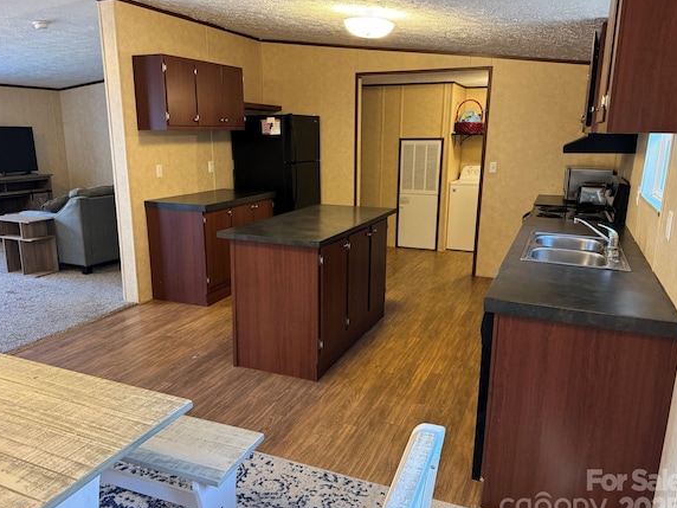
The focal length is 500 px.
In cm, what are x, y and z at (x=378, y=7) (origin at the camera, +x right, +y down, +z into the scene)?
(27, -167, 341)

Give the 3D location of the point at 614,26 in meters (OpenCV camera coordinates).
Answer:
(0.94, -0.78, 1.73)

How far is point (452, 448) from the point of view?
7.94 feet

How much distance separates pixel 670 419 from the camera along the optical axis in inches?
66.4

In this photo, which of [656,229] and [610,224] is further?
[610,224]

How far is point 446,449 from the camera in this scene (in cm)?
241

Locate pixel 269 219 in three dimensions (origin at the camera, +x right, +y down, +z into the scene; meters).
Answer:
(-0.49, -0.24, 3.57)

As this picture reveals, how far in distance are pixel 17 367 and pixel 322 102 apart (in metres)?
4.88

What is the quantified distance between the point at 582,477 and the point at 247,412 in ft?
5.39

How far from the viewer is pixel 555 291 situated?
1934 mm

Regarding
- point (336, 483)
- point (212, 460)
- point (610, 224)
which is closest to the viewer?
point (212, 460)

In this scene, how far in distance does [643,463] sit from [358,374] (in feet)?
5.58

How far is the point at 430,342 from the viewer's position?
12.2 ft

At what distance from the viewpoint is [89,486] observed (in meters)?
1.52

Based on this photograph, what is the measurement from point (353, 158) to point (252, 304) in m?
3.22

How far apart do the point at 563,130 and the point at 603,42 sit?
2.91m

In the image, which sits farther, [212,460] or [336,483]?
[336,483]

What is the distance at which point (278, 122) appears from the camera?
525 centimetres

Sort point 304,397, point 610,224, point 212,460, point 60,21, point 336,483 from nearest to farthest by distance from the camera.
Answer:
point 212,460
point 336,483
point 304,397
point 610,224
point 60,21

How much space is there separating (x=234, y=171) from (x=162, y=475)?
392 centimetres

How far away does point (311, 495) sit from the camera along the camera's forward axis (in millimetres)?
2099

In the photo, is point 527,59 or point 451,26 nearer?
point 451,26

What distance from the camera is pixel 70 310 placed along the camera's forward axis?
426 centimetres
